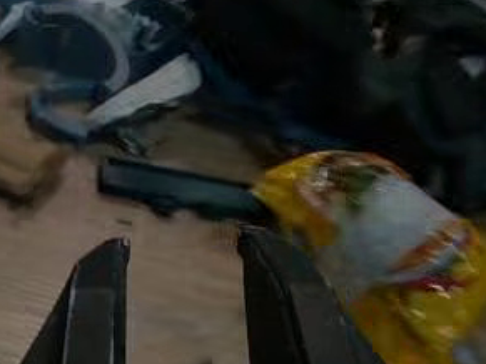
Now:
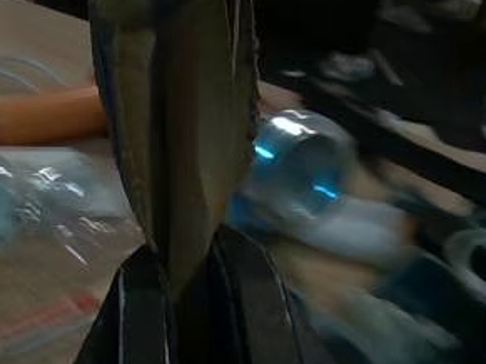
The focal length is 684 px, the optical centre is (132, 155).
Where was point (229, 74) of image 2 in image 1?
moved
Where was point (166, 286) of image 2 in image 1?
on the gripper
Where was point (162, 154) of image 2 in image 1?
moved
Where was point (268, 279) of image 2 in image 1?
on the gripper
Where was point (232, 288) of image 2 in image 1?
on the gripper
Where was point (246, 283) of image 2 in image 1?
on the gripper
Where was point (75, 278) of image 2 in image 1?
out of view
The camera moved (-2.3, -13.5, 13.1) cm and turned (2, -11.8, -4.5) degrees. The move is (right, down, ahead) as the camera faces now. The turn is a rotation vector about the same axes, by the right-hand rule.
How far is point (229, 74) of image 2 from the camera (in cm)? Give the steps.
In image 1: it moved, so can't triangulate
Estimated depth ≈ 9.9 cm
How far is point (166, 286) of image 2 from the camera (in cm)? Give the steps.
In image 1: it moves with the camera, so can't triangulate
Estimated depth ≈ 8.9 cm
